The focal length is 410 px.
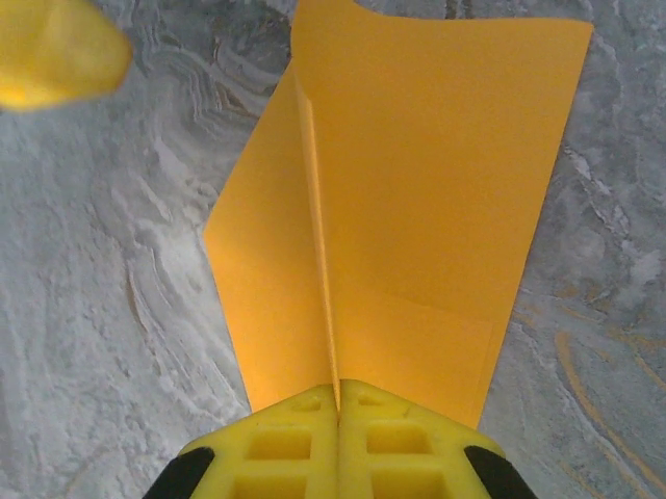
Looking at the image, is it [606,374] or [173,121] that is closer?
[606,374]

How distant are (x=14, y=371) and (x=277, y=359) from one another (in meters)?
0.098

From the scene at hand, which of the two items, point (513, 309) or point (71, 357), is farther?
point (71, 357)

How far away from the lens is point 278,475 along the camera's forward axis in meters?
0.058

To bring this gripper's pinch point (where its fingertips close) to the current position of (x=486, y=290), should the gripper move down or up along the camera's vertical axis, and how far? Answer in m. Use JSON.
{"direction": "up", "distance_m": 0.025}

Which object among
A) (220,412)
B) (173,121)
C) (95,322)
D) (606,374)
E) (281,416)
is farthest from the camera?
(173,121)

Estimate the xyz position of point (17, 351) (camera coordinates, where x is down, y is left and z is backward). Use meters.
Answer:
(0.036, 0.112, -0.142)

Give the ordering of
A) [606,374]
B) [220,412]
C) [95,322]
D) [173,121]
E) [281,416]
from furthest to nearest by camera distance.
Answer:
[173,121], [95,322], [220,412], [606,374], [281,416]

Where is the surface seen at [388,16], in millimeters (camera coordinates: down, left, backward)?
(-86, -20, -149)

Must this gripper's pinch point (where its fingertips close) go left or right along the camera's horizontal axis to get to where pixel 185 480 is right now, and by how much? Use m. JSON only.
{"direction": "left", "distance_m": 0.022}

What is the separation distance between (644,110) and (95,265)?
183 millimetres

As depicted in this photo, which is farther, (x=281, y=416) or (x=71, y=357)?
(x=71, y=357)

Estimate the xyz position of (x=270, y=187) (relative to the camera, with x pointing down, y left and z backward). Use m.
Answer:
(-0.021, 0.022, -0.137)

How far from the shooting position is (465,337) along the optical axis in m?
0.105

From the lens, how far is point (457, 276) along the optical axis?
11.1 centimetres

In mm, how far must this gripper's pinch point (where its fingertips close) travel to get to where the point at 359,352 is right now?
19

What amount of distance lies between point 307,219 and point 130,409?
8.0cm

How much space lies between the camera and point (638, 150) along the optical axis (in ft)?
0.364

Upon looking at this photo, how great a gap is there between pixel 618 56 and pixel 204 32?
156 mm

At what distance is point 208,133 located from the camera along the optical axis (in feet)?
0.503

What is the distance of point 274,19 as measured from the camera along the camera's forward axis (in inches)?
6.53

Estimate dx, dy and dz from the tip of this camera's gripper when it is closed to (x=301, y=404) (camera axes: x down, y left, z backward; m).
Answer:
(-0.005, 0.008, 0.014)

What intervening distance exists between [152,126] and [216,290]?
0.079m

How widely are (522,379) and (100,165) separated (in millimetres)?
168

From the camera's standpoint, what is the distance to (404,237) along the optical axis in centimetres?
11.8

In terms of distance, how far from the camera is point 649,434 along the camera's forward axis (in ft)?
0.293

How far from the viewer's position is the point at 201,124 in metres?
0.156
